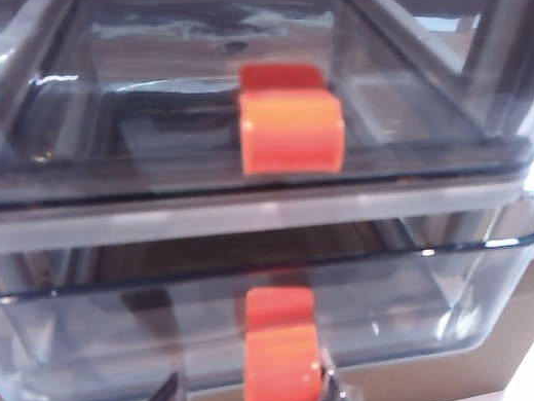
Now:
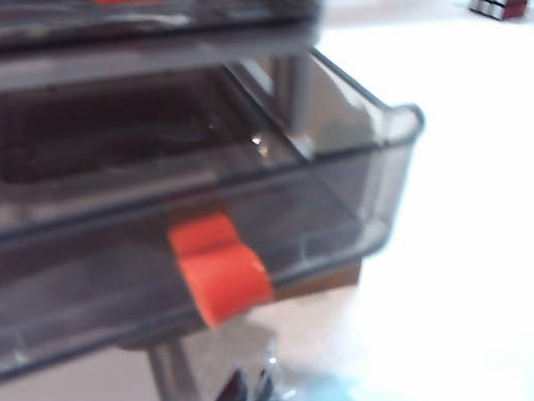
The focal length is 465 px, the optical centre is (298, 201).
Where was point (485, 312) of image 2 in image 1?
out of view
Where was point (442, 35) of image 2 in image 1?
hidden
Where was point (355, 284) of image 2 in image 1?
[504, 388]
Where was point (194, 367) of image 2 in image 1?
out of view
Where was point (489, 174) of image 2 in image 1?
out of view
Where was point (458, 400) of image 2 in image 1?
out of view
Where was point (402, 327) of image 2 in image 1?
out of view
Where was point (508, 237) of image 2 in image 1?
out of view
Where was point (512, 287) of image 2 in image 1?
out of view
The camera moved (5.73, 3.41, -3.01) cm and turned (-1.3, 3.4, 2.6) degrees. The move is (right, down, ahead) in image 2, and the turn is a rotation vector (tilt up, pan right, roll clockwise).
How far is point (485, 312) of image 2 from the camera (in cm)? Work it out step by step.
Same point in image 1: out of view, so can't triangulate
Estimated depth ~ 25.9 cm
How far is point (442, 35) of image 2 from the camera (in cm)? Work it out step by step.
Same point in image 1: hidden, so can't triangulate
Estimated depth ~ 63.3 cm
